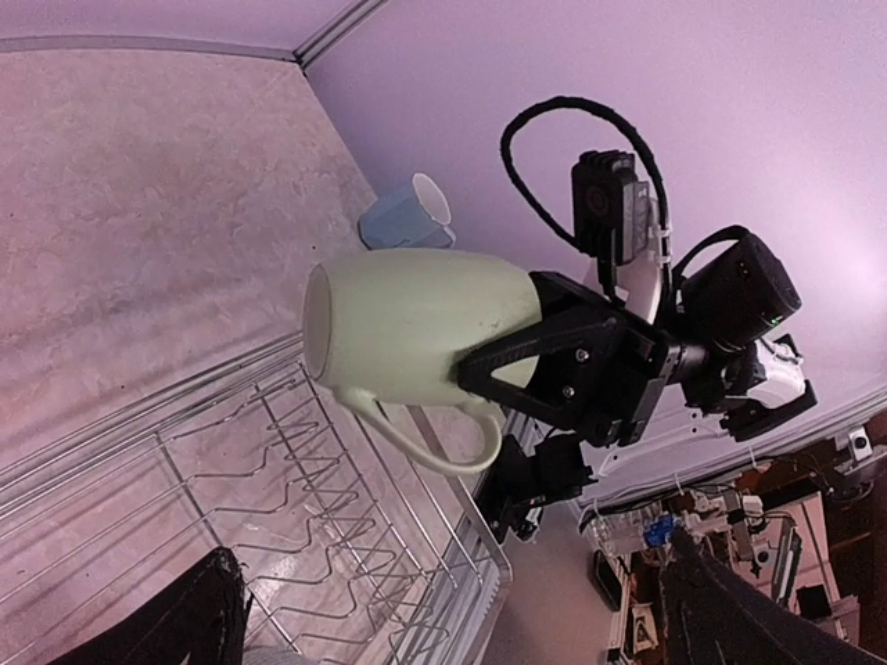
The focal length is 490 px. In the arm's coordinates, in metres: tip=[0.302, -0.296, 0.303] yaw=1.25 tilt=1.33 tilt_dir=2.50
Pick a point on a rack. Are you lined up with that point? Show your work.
Rack: at (370, 560)
Where the gripper would land if it went straight down: (94, 598)
Gap right in the picture ≈ 0.254 m
Gap up in the picture ≈ 0.103 m
Picture right, in the arm's axes = (cos(yaw), sin(yaw)) = (cos(1.25), sin(1.25)) = (0.315, 0.949)
Picture up, in the arm's axes = (-sin(yaw), cos(yaw)) = (-0.949, 0.315)
Move = gap right × picture right + gap up × picture up = 0.254 × (0.315, 0.949) + 0.103 × (-0.949, 0.315) = (-0.018, 0.273) m
Target = tip + move = (0.302, -0.296) + (-0.018, 0.273) = (0.284, -0.023) m
Length of the move = √((-0.018)² + 0.273²) = 0.274 m
Lined up (within 0.02 m)? 0.274 ≥ 0.02, so no
